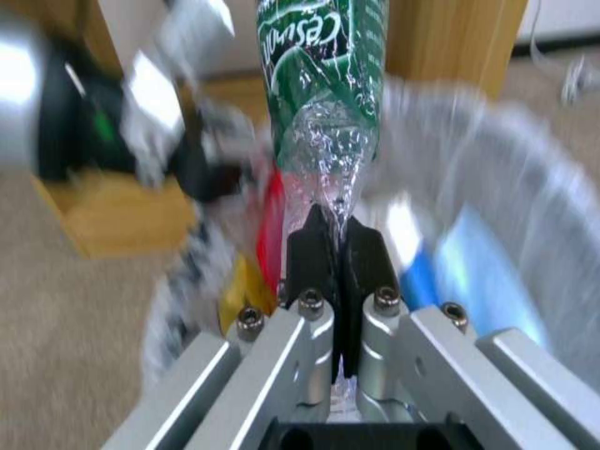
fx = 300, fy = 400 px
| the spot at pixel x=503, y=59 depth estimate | 34.5 centimeters. |
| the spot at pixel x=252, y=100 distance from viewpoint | 70.6 centimeters. |
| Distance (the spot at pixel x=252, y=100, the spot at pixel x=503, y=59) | 50.6 centimeters. |
